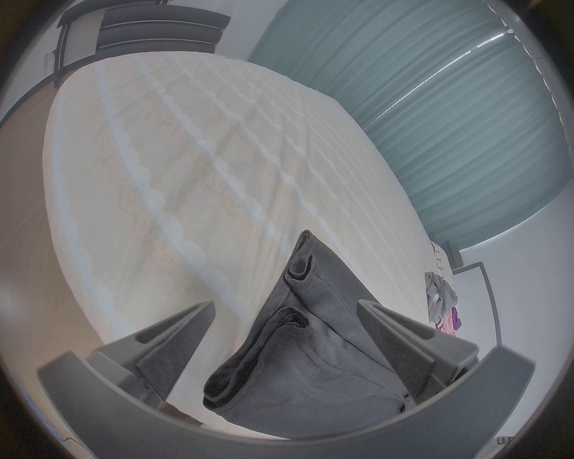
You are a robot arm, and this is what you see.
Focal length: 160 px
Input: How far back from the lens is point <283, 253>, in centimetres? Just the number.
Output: 16.1
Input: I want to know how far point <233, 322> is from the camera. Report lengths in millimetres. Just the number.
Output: 108
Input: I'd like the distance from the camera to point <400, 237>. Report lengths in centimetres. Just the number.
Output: 44.7
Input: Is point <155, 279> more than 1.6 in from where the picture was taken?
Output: Yep.
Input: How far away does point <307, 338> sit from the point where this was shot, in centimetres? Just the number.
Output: 12.8
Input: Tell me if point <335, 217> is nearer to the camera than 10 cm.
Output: Nope.
